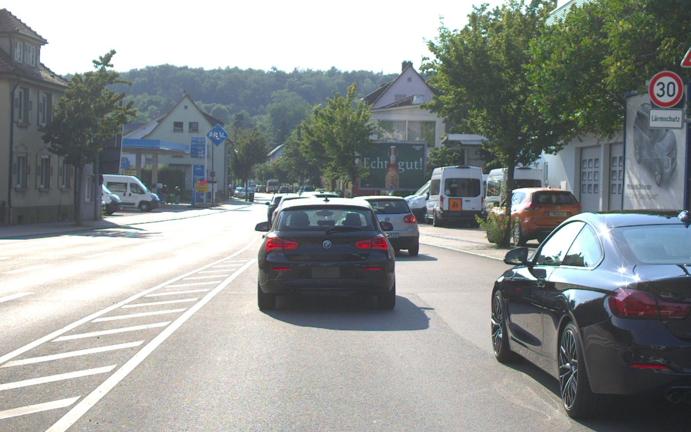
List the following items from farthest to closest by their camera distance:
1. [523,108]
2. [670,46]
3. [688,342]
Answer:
[523,108]
[670,46]
[688,342]

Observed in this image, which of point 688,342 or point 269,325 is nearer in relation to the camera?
point 688,342

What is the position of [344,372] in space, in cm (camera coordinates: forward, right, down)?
(1098, -1, 134)

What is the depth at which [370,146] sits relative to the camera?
227ft

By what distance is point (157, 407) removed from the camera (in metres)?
9.24

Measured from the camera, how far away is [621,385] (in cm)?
734

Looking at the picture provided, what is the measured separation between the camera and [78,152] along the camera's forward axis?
56.7 metres

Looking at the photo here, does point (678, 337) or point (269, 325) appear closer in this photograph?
point (678, 337)

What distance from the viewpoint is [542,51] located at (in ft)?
91.1

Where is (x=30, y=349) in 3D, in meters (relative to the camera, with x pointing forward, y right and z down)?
(12.67, -3.13, 1.31)

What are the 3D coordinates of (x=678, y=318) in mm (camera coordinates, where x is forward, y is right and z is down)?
(7486, 1955, 595)

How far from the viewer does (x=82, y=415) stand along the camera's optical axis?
8942mm

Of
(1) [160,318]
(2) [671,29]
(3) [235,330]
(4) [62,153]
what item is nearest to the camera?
(3) [235,330]

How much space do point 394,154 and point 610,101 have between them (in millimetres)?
44625

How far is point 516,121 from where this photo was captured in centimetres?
3411

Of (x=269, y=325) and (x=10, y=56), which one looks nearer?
(x=269, y=325)

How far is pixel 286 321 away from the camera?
49.8 feet

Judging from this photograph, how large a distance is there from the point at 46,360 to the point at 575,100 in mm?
16515

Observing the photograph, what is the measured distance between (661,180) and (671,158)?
68 cm

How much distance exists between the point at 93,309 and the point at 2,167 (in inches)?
1587

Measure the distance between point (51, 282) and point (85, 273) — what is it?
7.62 ft

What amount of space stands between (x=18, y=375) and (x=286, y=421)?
130 inches

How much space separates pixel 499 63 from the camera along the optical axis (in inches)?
1281
